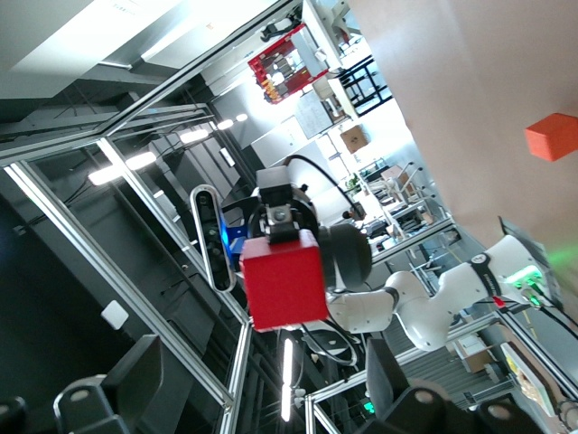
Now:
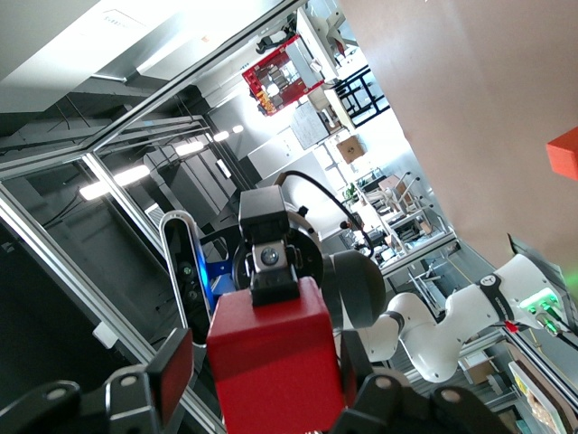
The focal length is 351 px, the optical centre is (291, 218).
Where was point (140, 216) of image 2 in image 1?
[151, 199]
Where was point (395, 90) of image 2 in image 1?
[397, 80]
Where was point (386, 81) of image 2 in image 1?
[388, 71]
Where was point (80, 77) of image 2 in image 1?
[88, 64]
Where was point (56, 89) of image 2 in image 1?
[64, 76]
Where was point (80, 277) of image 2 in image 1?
[99, 252]
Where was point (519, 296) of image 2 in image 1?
[506, 272]
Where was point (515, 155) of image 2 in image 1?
[503, 141]
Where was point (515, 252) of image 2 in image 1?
[505, 234]
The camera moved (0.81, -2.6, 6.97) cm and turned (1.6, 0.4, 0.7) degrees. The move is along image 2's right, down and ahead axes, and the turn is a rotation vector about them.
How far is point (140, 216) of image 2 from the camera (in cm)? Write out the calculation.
Match in image 1: (151, 199)
Lens distortion: small
Corrected for the turn = (151, 199) rotated by (-1.6, -0.4, -0.7) degrees = (148, 211)
Shift in x = 148 - 140 = 8 px, too small to triangulate
Depth ~ 149.9 cm
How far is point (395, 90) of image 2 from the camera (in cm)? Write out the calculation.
Match in image 1: (397, 80)
Lens distortion: small
Corrected for the turn = (397, 80) rotated by (-1.6, -0.4, -0.7) degrees = (392, 90)
Shift in x = 392 - 395 = -3 px, too small to triangulate
Depth ~ 118.8 cm
